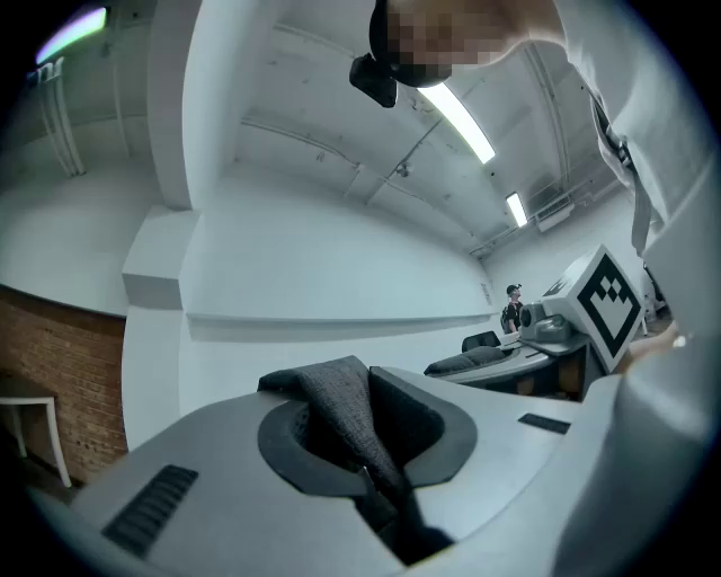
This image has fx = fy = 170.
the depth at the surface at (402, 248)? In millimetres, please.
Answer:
about 2279 mm
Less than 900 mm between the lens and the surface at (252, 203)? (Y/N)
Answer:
N
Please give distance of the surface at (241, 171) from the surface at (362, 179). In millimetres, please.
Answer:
about 1422 mm
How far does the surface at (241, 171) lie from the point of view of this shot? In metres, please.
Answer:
about 1.386 m
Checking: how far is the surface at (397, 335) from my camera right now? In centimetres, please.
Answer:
about 180.8 cm
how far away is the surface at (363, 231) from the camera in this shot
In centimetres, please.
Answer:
about 198.2 cm
